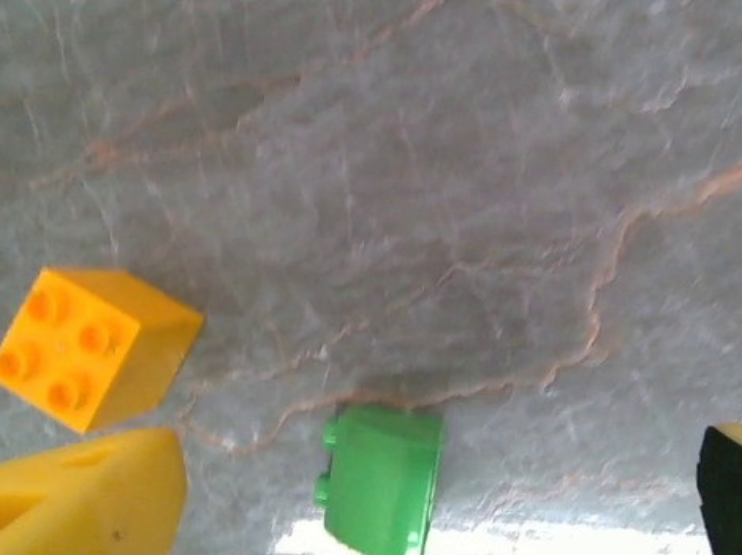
Q: with the green brick at x=383, y=481 as reference, is the orange brick at x=90, y=347 up or down in the image
A. down
B. up
A: B
Q: Relative to the orange brick at x=90, y=347, is the green brick at x=383, y=481 on the left or the right in the image?
A. left
B. right
A: B
